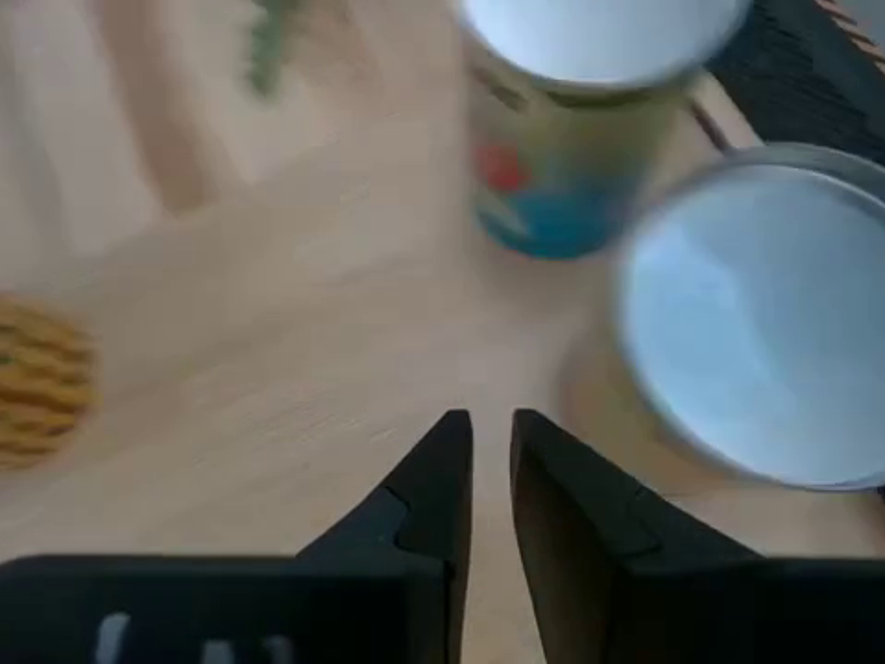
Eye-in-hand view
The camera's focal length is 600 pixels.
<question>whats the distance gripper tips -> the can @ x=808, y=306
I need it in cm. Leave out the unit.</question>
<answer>6.4</answer>
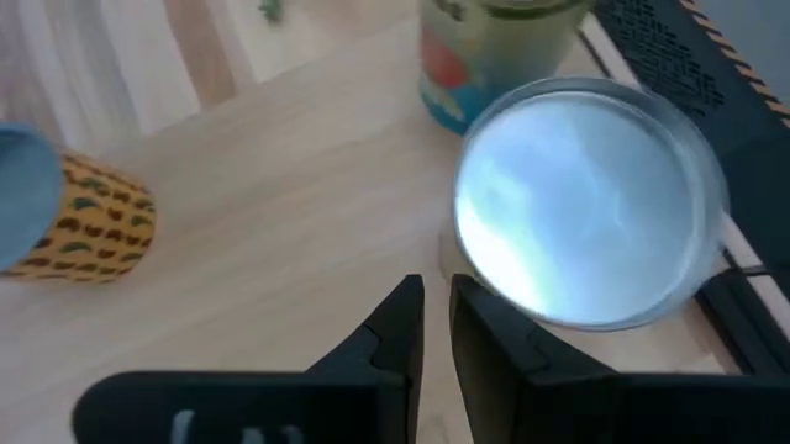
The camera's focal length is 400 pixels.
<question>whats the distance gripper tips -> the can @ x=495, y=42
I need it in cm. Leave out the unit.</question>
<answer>8.9</answer>
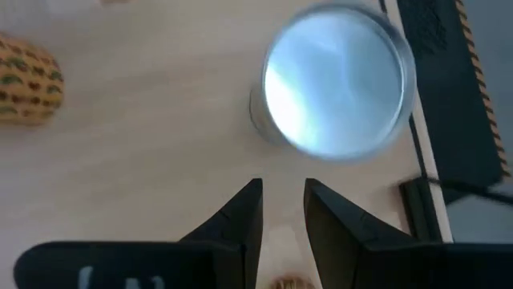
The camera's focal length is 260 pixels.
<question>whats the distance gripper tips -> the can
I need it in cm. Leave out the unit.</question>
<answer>4.9</answer>
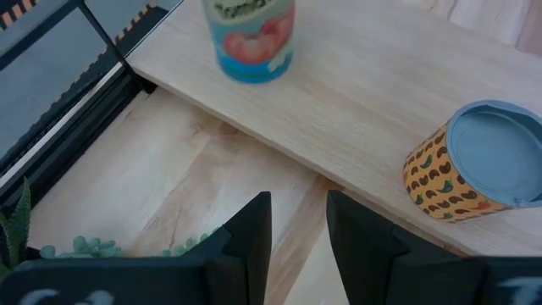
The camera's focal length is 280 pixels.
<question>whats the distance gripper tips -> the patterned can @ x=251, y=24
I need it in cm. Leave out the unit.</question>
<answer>13.0</answer>
